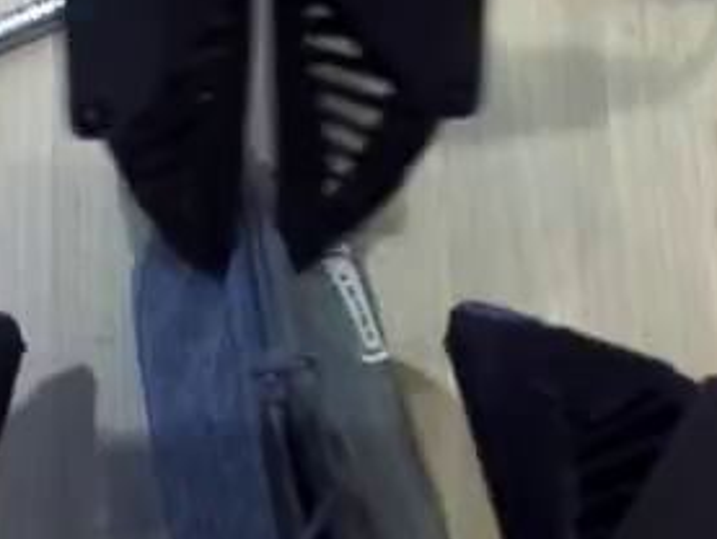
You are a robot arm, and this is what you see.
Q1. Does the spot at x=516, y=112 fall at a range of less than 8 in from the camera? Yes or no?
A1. no

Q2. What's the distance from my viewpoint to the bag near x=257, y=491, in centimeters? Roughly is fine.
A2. The bag near x=257, y=491 sits about 23 cm away.

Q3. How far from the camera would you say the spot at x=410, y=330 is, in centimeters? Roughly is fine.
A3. Around 33 cm.

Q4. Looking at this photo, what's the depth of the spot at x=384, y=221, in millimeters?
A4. 334 mm.

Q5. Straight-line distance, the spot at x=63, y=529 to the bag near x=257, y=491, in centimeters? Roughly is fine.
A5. Around 11 cm.

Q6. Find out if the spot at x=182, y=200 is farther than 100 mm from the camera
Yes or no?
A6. yes

